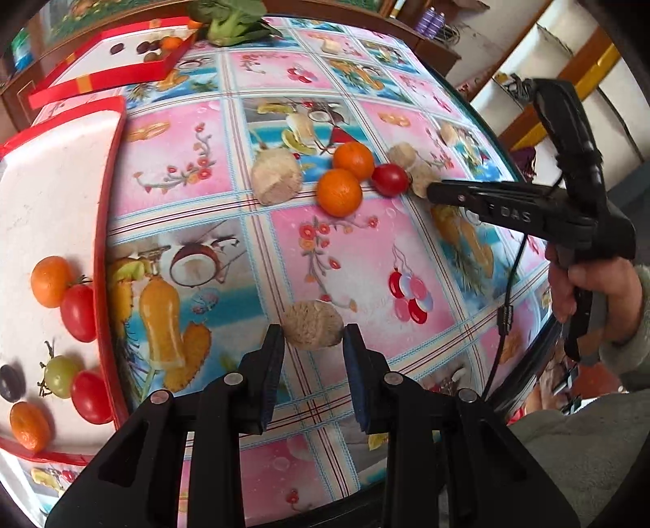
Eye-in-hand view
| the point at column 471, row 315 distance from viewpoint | 190 millimetres |
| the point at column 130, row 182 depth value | 154 millimetres |
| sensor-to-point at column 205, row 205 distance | 165 millimetres |
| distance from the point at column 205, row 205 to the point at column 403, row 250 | 158 millimetres |
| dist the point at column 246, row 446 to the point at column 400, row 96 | 459 millimetres |
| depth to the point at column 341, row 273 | 174 millimetres |
